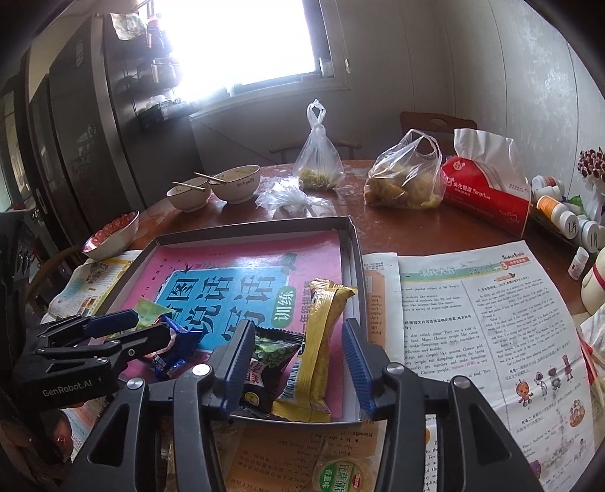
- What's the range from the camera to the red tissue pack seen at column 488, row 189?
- about 268 mm
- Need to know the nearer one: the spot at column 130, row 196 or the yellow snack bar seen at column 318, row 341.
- the yellow snack bar seen at column 318, row 341
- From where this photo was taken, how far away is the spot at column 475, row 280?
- about 209 mm
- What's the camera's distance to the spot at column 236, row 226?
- about 302 mm
